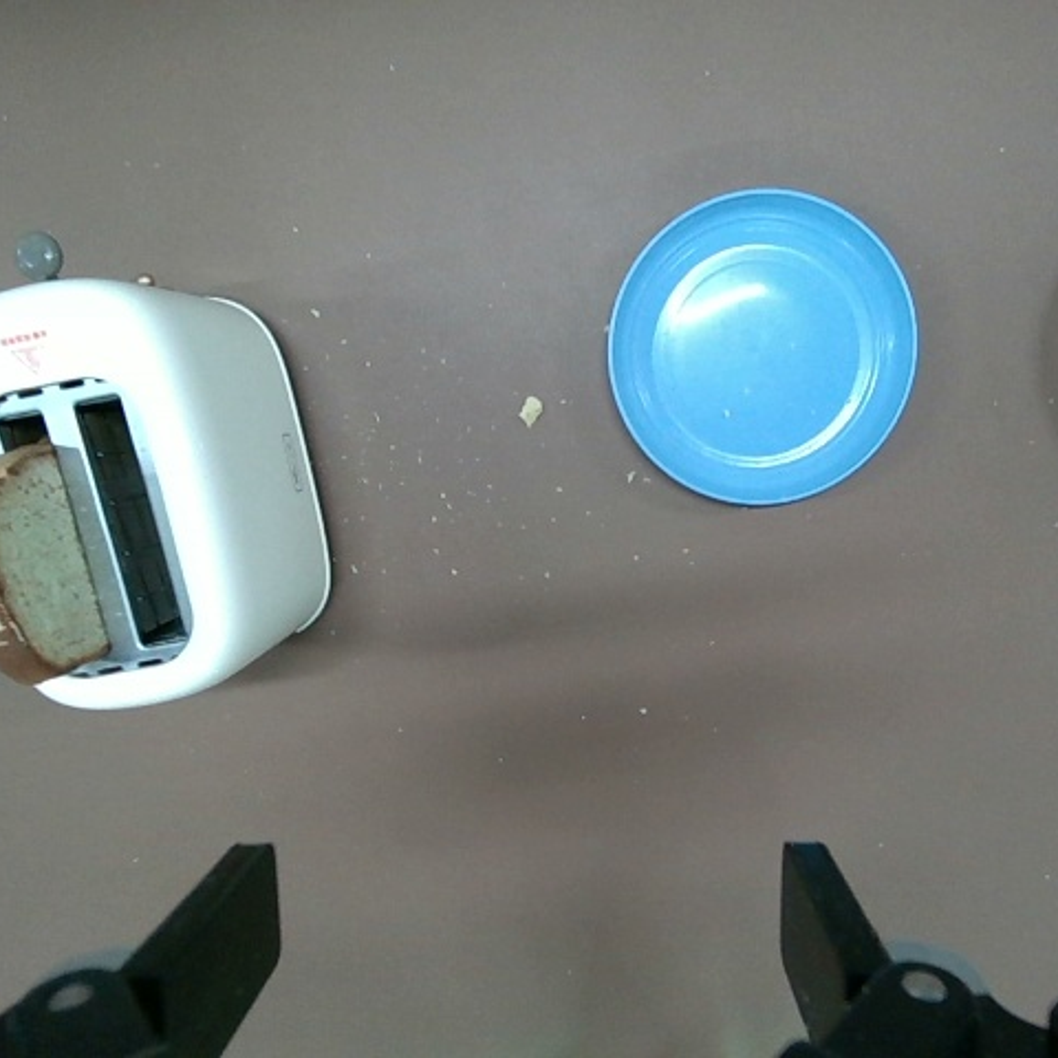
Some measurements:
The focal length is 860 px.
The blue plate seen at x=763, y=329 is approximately 19.8 centimetres in width.
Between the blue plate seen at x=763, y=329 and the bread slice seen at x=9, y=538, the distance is 44.0 centimetres.
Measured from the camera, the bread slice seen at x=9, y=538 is 38.2 centimetres away.
